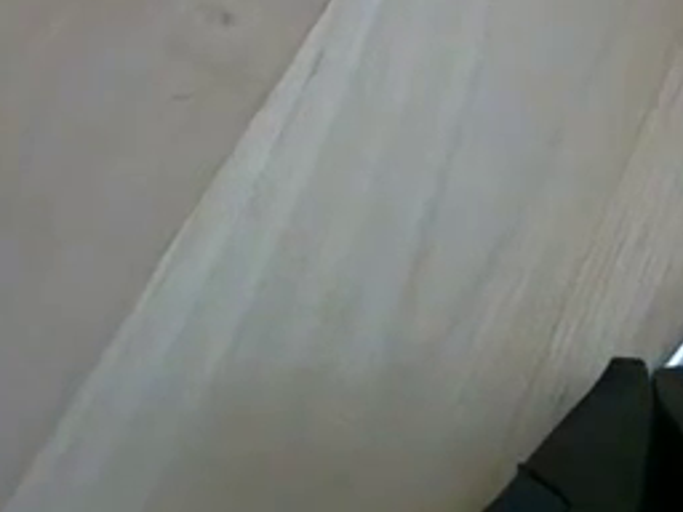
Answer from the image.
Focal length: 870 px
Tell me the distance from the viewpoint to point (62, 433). 97 mm
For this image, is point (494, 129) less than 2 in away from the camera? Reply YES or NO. NO
